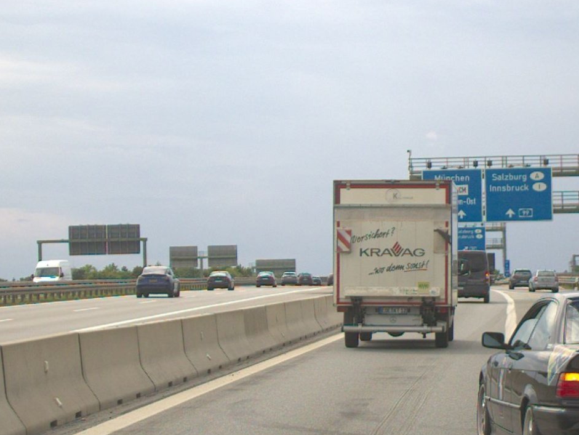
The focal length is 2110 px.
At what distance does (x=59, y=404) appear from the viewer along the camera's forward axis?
65.1 feet

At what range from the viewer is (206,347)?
2937cm

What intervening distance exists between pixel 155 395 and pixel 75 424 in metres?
4.44

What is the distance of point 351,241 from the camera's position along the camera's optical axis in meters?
38.4

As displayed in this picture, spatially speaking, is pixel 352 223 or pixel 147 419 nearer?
pixel 147 419

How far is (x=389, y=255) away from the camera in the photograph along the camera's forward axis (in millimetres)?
38135

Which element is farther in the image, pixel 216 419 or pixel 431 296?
pixel 431 296

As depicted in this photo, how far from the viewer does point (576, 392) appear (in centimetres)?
1320

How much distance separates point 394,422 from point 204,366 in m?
8.45

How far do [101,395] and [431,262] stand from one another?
17.2m

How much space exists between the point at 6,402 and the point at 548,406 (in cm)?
550

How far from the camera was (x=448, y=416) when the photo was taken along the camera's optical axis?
21359mm

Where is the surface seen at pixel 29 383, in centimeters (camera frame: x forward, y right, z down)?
(1887, -233, 148)

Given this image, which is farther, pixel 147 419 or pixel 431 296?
pixel 431 296

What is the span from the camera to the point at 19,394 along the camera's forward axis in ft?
60.3

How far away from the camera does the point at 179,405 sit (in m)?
23.1

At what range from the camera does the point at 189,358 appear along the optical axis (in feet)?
91.4

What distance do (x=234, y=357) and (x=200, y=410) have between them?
8.88m

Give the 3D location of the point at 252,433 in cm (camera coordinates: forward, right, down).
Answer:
(1922, -34, 196)

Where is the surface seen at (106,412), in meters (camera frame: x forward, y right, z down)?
(21.48, -1.86, 1.98)

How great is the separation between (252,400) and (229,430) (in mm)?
4424
